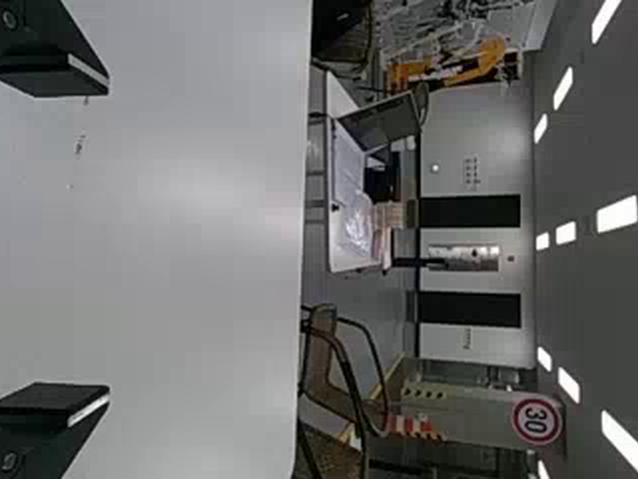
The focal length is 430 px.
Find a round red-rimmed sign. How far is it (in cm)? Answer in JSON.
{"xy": [539, 424], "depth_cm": 424.4}
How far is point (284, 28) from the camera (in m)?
0.657
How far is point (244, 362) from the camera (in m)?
0.537
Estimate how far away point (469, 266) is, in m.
8.871
